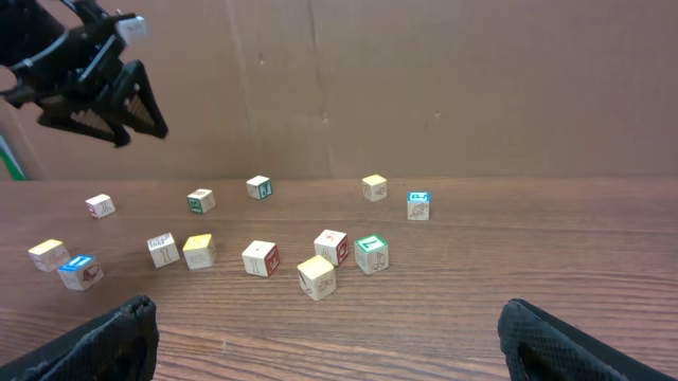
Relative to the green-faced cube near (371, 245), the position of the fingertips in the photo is lower.
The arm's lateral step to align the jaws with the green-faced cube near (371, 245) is 3.8 cm to the right.
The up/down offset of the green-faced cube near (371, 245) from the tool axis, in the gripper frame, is 14.8 cm down.
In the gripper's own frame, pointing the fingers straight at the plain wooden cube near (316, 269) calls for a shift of 2.2 cm to the left and 15.7 cm down.
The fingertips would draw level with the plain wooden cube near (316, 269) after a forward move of 22.3 cm.
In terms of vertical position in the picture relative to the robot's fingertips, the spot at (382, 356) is further down.
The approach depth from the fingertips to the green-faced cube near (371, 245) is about 25.7 cm.
